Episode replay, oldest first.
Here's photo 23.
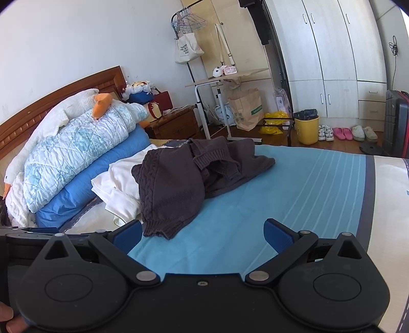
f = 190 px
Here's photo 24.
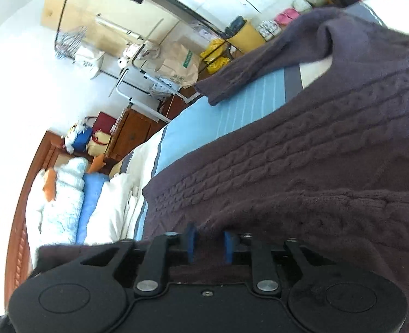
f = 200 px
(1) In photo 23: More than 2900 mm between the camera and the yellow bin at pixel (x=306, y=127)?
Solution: no
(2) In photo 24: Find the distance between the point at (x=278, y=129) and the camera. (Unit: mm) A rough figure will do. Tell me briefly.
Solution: The point at (x=278, y=129) sits about 256 mm away.
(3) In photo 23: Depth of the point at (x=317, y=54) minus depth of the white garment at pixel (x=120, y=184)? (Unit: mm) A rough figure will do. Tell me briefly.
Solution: Something like 603 mm.
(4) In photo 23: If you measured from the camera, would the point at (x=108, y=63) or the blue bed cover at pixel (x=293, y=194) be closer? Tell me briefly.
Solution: That's the blue bed cover at pixel (x=293, y=194).
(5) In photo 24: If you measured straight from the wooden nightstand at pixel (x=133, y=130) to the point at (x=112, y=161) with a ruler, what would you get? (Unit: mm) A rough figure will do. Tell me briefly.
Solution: Roughly 273 mm in a straight line.
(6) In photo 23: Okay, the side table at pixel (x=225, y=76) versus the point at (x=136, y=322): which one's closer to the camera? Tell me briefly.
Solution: The point at (x=136, y=322) is closer to the camera.
